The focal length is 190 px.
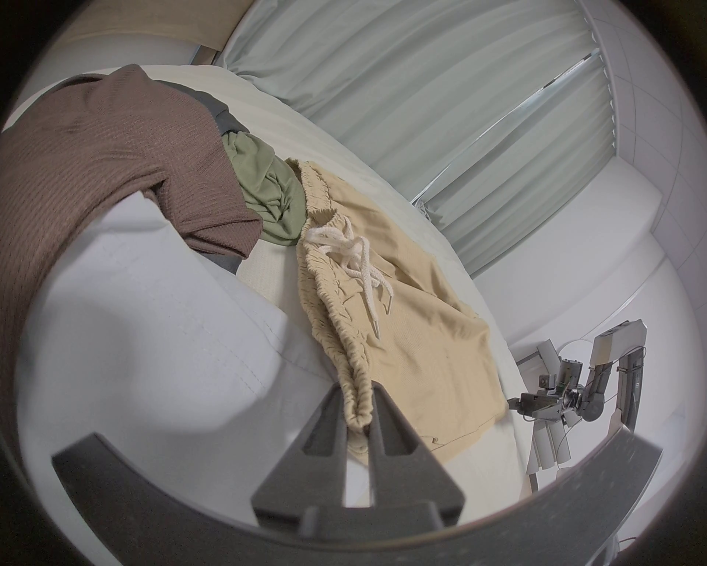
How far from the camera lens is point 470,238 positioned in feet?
5.262

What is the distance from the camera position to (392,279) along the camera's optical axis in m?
0.227

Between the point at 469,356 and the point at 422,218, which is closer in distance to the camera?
the point at 469,356

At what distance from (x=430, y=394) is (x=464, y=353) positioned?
0.530ft

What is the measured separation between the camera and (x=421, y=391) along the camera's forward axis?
0.516ft

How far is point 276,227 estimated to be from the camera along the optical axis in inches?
5.97

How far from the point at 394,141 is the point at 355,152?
0.783ft

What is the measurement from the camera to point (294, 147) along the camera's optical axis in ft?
1.066

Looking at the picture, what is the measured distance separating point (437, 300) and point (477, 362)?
159mm

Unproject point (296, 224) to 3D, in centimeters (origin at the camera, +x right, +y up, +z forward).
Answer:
(-5.0, 5.2, 16.3)

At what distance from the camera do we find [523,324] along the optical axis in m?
1.650

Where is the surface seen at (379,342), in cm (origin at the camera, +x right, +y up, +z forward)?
(2.1, -4.8, 15.1)

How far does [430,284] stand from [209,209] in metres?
0.278

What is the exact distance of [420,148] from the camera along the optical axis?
0.984m

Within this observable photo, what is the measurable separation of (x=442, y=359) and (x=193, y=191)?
0.951 ft

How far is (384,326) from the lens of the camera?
177 millimetres

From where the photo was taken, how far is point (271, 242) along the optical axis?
6.18 inches

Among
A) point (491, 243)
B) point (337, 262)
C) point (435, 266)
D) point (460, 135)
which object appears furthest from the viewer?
point (491, 243)

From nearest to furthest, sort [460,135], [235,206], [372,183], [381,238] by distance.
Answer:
[235,206] → [381,238] → [372,183] → [460,135]

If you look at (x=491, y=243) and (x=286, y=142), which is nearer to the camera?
(x=286, y=142)

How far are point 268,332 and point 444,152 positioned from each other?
139.5cm

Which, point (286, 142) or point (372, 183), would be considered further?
point (372, 183)

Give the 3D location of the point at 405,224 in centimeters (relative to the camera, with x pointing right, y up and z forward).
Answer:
(16.9, 19.1, 59.2)
